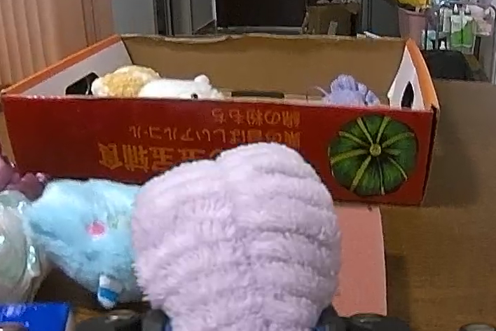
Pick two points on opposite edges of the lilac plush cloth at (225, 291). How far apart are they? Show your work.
Actual size: about 4.2 cm
Opposite edges: (145, 294), (335, 287)
Apparent size = sqrt((335 - 145)^2 + (294 - 287)^2) = 190 px
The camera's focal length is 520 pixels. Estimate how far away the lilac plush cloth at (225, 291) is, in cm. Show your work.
Distance from the camera = focal length * actual size / apparent size = 520 * 4.2 / 190 = 11.5 cm
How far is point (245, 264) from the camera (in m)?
0.107
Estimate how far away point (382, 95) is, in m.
0.535
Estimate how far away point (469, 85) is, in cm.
60.1
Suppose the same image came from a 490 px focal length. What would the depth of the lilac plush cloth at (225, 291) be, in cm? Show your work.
Distance from the camera = focal length * actual size / apparent size = 490 * 4.2 / 190 = 10.8 cm
